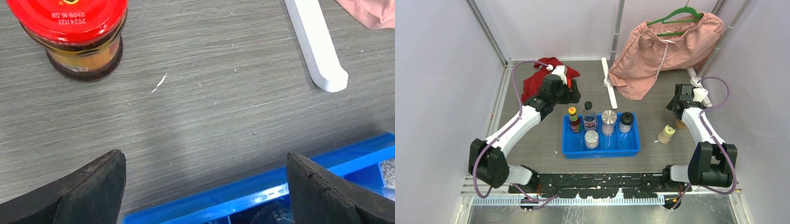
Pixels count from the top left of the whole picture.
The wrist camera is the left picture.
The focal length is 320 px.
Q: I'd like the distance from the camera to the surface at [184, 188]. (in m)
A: 0.323 meters
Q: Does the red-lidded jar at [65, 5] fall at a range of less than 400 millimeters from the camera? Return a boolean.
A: true
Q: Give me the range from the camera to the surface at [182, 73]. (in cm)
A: 33.4 centimeters
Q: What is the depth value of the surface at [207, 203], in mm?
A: 271 millimeters
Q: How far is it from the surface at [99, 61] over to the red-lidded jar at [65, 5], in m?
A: 0.074 meters
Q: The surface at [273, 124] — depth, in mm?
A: 354 millimeters
